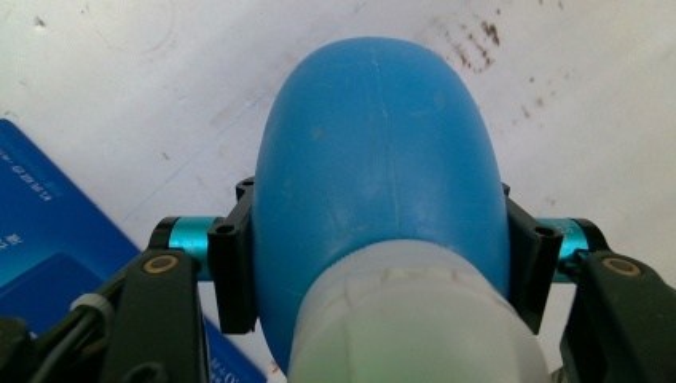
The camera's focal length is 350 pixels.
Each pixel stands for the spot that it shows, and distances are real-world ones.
line length the spot at pixel (611,165) to the spot at pixel (239,74) - 24.9 cm
depth to the spot at pixel (611,165) - 23.0 cm
the spot at pixel (672,177) vs the spot at pixel (385,139) nearer - The spot at pixel (385,139)
true distance the spot at pixel (672,177) to the spot at pixel (356,23) - 23.6 cm
camera depth of the spot at pixel (239,74) - 21.0 cm
estimated depth of the spot at pixel (257,71) - 21.0 cm
range to the spot at pixel (638,165) - 23.0 cm
